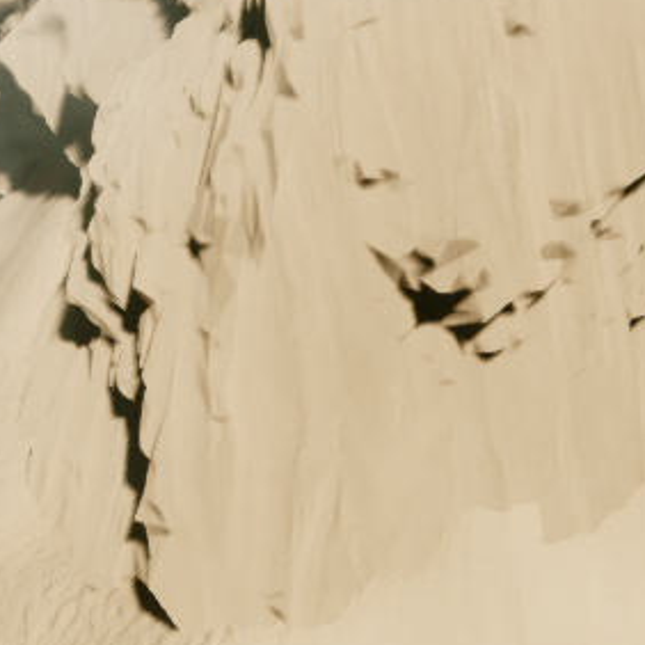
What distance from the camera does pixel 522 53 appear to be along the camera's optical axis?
13684mm

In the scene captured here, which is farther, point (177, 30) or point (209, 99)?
point (177, 30)

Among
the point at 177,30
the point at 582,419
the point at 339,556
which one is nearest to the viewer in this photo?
the point at 339,556

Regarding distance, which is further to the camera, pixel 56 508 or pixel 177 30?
pixel 177 30

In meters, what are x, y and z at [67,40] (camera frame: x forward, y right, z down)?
(29.42, -10.53, -11.75)

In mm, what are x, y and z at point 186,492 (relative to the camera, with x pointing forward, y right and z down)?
(13382, -2413, 2969)

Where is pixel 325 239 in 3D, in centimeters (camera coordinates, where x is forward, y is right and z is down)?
(1406, 7, -166)

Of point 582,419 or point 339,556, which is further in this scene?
point 582,419

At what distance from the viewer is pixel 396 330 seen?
14.4m

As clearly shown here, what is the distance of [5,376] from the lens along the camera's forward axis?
21.4 m

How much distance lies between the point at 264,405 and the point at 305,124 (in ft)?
17.6

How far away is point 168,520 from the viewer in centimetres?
1337

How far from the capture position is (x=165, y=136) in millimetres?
17875

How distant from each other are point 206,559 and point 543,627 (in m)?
5.79

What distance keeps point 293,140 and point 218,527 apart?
7187 mm

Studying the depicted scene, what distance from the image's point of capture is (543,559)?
1312cm

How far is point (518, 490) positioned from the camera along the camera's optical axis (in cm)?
1353

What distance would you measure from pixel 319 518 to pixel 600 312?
6.60 metres

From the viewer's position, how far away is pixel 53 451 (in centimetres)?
1822

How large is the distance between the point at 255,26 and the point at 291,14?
2.07 metres

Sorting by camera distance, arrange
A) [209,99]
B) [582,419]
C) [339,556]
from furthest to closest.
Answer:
1. [209,99]
2. [582,419]
3. [339,556]

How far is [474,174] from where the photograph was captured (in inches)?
522

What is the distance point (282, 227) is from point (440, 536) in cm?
627
